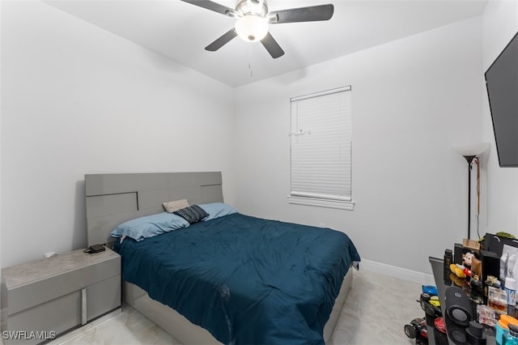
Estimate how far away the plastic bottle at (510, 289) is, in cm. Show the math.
Edge pixels: (509, 277), (514, 305)
Physical span ≈ 13.5 cm
Span in pixels = √((514 − 509)² + (305 − 277)²) = 28 px
Focal length ≈ 220 px
Distance from the camera = focal length × physical span ÷ span in pixels = 220 × 13.5 ÷ 28 = 106.1 cm
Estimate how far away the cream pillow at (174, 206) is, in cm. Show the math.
Edge pixels: (163, 208), (189, 203)
Physical span ≈ 35.3 cm
Span in pixels = √((189 − 163)² + (208 − 203)²) = 26 px
Distance from the camera = focal length × physical span ÷ span in pixels = 220 × 35.3 ÷ 26 = 298.7 cm
